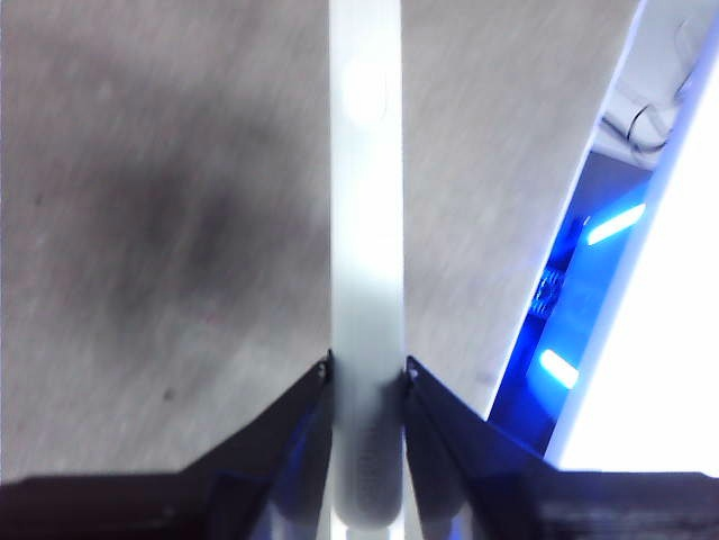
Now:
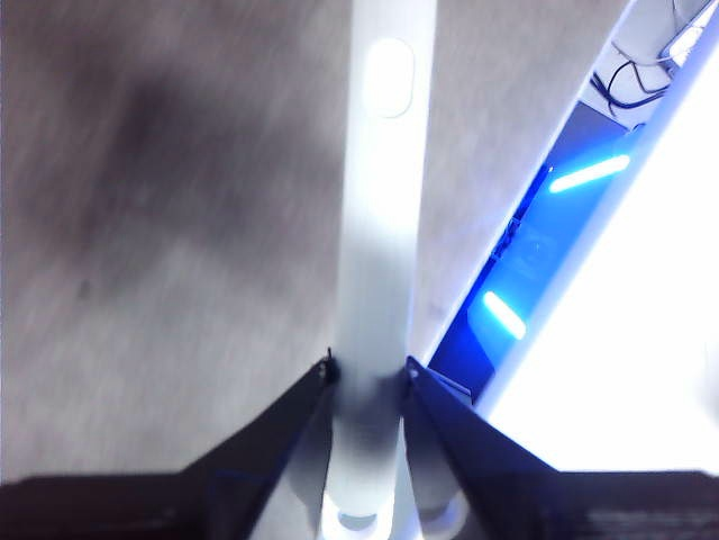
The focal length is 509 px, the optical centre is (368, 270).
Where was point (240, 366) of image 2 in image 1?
hidden
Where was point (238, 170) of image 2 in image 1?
[285, 269]
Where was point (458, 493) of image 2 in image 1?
on the gripper
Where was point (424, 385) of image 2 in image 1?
on the gripper
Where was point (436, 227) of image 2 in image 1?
[471, 296]
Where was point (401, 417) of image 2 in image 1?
moved
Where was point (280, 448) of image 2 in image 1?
on the gripper
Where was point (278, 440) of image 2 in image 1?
on the gripper
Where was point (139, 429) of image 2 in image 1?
hidden
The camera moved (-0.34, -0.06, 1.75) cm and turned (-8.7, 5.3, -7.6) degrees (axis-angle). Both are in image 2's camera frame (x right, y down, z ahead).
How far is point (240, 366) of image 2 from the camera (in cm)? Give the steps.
Same point in image 1: hidden, so can't triangulate
Estimated depth: about 23.5 cm
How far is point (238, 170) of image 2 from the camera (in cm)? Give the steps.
Same point in image 1: (285, 269)
Lens distortion: small
With the camera's turn undone = (285, 269) rotated by (8.7, -5.3, 7.6) degrees = (240, 176)
Shift in y = 176 - 170 = 6 px, too small to triangulate
Estimated depth: about 22.4 cm
